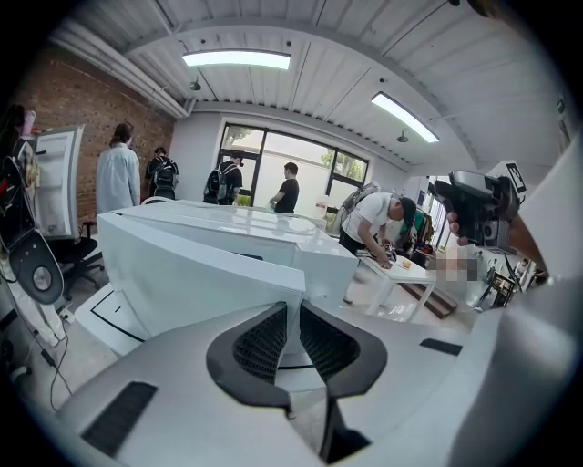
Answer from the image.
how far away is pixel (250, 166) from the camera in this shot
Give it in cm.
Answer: 289.6 centimetres
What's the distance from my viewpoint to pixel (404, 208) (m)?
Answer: 0.990 metres
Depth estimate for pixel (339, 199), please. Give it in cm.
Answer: 337.7 centimetres
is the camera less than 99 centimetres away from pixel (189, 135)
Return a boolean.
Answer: false
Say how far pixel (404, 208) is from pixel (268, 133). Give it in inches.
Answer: 122.1 inches
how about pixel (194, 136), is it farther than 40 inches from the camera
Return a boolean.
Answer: true
